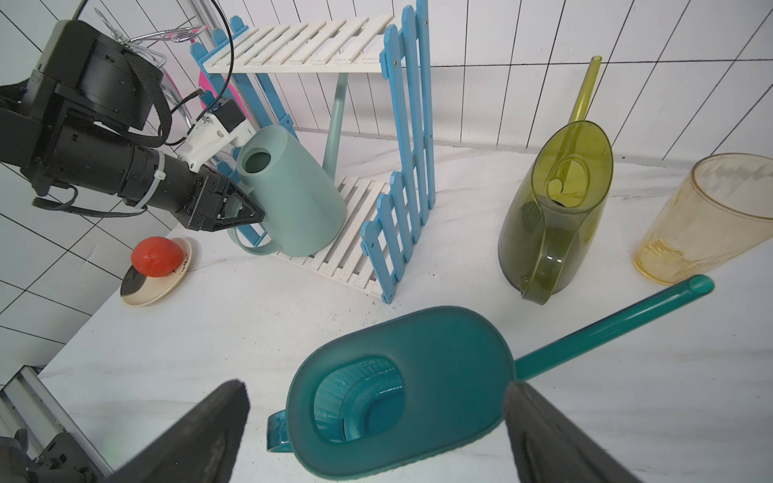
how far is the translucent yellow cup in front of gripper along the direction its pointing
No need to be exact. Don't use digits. Twenty-one centimetres
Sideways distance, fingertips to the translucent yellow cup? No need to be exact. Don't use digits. Right by thirty-four centimetres
